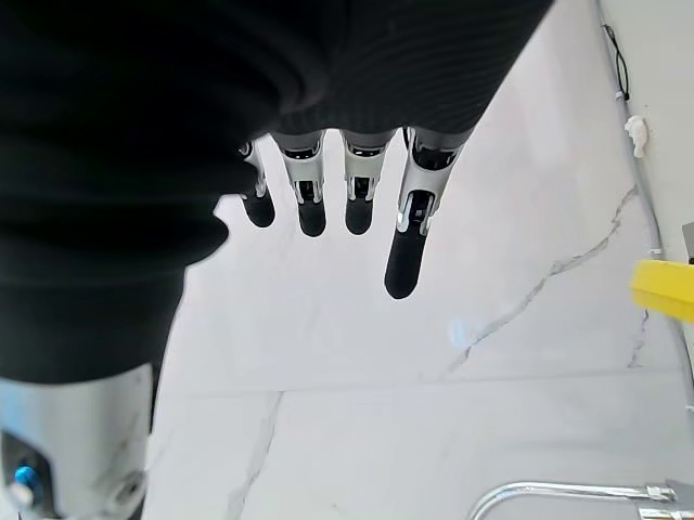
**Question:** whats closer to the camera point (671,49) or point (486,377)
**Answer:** point (671,49)

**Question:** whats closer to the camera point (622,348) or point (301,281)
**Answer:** point (622,348)

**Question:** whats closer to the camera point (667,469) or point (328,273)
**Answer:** point (667,469)

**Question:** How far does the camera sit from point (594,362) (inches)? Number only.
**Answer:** 19.5

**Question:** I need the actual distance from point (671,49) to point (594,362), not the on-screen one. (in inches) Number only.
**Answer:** 15.3

